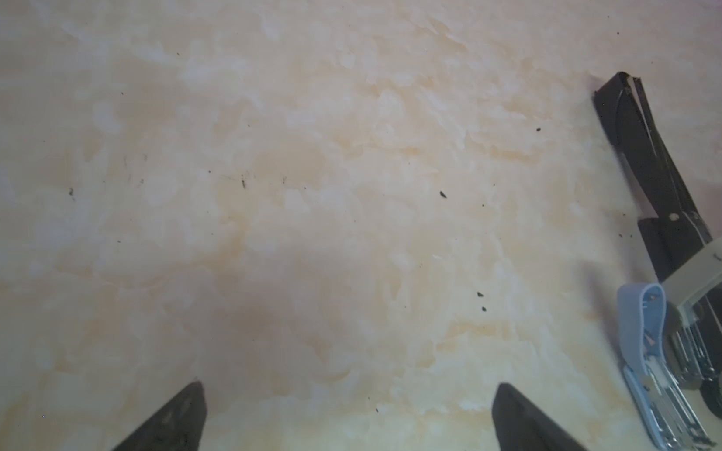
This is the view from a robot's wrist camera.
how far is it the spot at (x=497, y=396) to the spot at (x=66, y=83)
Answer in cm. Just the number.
28.3
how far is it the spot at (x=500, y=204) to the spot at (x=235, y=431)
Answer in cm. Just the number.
23.4
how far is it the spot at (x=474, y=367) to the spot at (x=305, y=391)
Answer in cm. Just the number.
11.0
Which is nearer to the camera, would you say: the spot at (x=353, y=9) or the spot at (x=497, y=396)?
spot at (x=497, y=396)
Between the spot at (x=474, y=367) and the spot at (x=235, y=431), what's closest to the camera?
spot at (x=235, y=431)
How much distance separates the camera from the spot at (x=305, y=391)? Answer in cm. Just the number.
16.2
